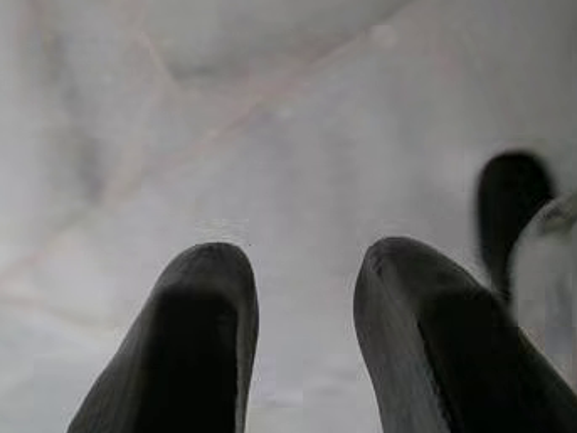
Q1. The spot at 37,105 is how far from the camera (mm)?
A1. roughly 651 mm

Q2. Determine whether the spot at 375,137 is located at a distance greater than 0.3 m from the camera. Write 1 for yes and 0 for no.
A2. 1

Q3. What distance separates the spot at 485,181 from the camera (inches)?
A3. roughly 24.2 in

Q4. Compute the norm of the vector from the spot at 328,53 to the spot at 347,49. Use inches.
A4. roughly 0.7 in

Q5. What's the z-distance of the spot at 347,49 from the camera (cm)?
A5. roughly 62.4 cm

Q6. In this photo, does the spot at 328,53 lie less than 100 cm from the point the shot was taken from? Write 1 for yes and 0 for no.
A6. 1

